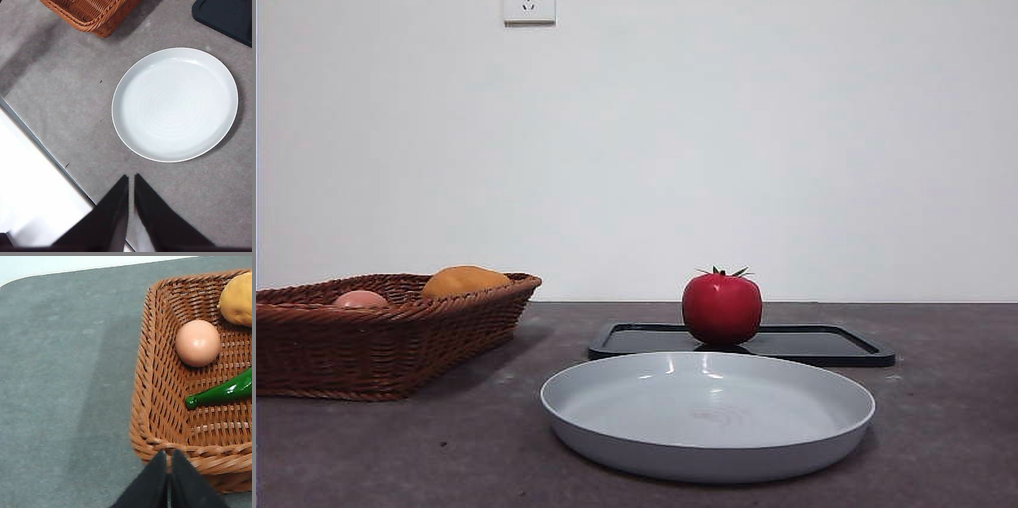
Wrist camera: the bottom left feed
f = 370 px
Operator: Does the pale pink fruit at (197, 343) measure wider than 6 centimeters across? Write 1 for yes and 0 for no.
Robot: 0
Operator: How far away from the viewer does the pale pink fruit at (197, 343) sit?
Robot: About 337 millimeters
